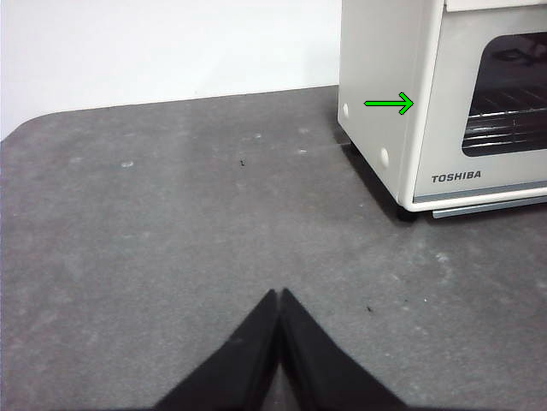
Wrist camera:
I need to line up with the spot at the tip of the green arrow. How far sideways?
right: 9 centimetres
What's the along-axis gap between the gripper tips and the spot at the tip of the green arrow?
approx. 19 centimetres
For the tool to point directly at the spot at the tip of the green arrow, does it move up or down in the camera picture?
up
